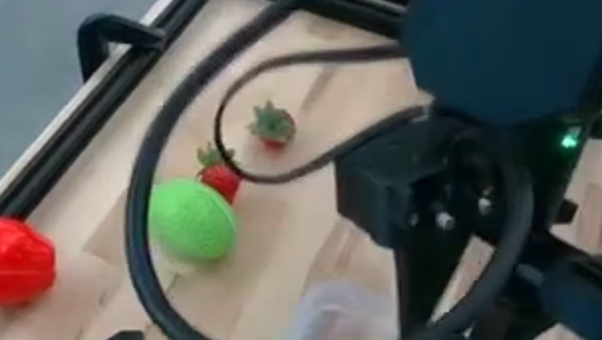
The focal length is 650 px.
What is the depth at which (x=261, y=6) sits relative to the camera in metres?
0.682

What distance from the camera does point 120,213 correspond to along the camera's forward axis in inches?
19.48

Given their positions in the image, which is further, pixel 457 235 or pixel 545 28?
pixel 457 235

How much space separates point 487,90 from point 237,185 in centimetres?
30.7

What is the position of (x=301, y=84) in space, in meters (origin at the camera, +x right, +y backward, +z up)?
(-0.002, -0.612, 0.078)

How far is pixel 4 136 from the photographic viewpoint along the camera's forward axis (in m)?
1.616

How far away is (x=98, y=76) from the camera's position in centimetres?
57.0

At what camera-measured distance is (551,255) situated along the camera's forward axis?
0.880 feet

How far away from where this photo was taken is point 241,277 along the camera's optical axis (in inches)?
18.49

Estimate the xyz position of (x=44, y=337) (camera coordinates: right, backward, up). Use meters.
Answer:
(-0.178, -0.420, -0.115)

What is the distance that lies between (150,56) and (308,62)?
15.0 cm

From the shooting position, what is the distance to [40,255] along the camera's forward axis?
0.422 meters

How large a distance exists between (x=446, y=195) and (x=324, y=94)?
1.154ft

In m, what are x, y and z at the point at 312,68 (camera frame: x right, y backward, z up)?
(0.009, -0.628, 0.094)

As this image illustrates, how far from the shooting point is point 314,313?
39.2cm

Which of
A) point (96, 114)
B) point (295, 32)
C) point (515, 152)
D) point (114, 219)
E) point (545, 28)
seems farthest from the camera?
point (295, 32)

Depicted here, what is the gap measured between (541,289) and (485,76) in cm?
9.5

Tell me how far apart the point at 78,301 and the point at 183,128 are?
0.185 meters

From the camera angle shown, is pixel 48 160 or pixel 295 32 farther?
pixel 295 32

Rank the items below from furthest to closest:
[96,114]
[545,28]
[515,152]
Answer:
[96,114], [515,152], [545,28]

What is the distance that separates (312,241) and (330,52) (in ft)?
0.681

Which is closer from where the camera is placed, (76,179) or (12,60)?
(76,179)

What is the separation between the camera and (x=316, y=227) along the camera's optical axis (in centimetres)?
50.7
